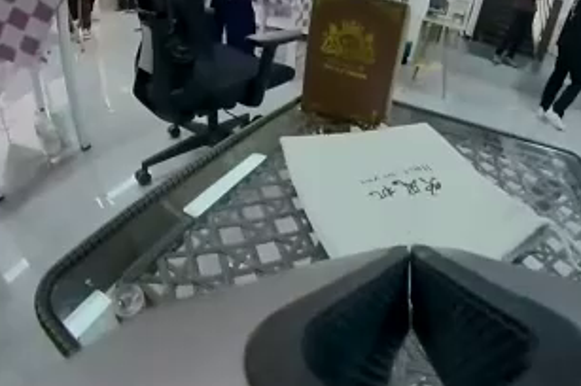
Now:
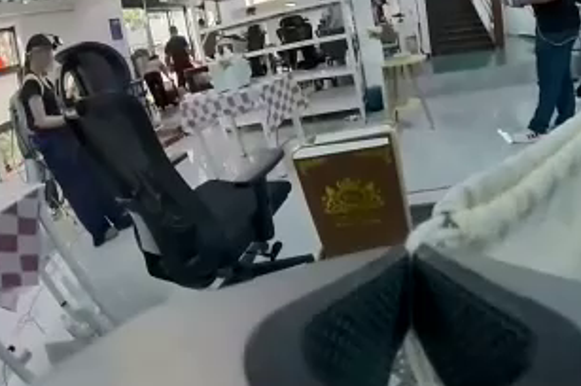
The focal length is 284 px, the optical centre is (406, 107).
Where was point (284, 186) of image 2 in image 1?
[288, 72]
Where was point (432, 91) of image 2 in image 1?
[457, 68]
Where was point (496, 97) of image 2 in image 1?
[516, 98]
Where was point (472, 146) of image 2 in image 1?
hidden
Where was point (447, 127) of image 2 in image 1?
[456, 103]
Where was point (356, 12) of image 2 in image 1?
out of view
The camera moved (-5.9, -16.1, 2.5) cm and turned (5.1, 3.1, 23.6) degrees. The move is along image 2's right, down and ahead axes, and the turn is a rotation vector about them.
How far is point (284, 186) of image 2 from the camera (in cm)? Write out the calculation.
Match in image 1: (288, 72)
Lens distortion: too large to triangulate
Estimated depth ≈ 117.9 cm
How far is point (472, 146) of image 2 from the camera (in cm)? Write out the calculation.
Match in image 1: hidden, so can't triangulate
Estimated depth ≈ 234.9 cm
